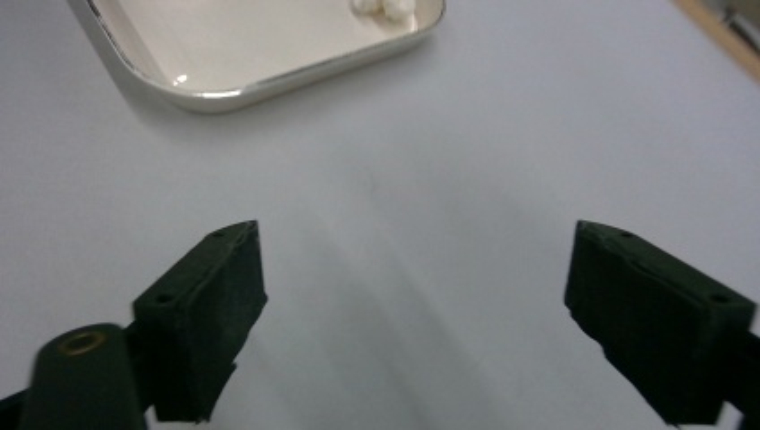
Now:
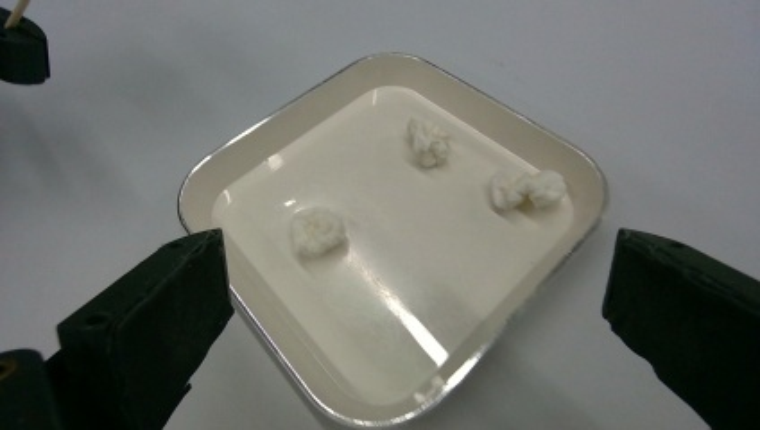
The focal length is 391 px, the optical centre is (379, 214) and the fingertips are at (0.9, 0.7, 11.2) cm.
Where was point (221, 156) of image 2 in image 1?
out of view
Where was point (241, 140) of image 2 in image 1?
out of view
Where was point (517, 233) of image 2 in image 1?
[359, 31]
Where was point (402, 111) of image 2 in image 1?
out of view
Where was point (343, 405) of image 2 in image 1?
[146, 73]
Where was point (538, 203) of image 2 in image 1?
[387, 10]
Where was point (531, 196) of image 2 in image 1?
[383, 2]
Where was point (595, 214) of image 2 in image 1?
[423, 27]
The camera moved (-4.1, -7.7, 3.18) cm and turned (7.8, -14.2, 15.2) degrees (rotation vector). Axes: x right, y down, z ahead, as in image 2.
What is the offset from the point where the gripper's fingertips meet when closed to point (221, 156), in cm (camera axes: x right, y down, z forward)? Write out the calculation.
Same point in image 1: out of view, so can't triangulate
Depth ≈ 19.1 cm
Right of the camera = (x - centre x) * depth / focal length = (221 - 379) * 19.1 / 391 = -7.7 cm
Down from the camera = (y - centre y) * depth / focal length = (156 - 214) * 19.1 / 391 = -2.8 cm
From the fingertips = (right, down, depth) - fingertips = (-7.7, -2.8, 19.1) - (0.9, 0.7, 11.2) = (-8.6, -3.5, 7.9) cm
Between the fingers? no
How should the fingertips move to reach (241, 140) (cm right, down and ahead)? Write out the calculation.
Same point in image 1: out of view, so can't triangulate
Depth ≈ 19.4 cm
Right of the camera = (x - centre x) * depth / focal length = (241 - 379) * 19.4 / 391 = -6.8 cm
Down from the camera = (y - centre y) * depth / focal length = (140 - 214) * 19.4 / 391 = -3.7 cm
From the fingertips = (right, down, depth) - fingertips = (-6.8, -3.7, 19.4) - (0.9, 0.7, 11.2) = (-7.7, -4.4, 8.2) cm
Between the fingers? no
